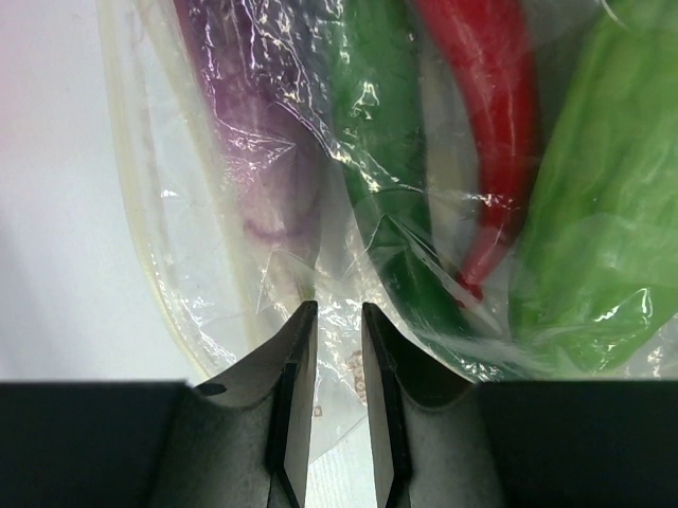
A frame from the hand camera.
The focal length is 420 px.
the red chili near (487, 127) horizontal side vs hand: Right
remaining stroke from the jaw tips to the red chili near (487, 127): 2.3 cm
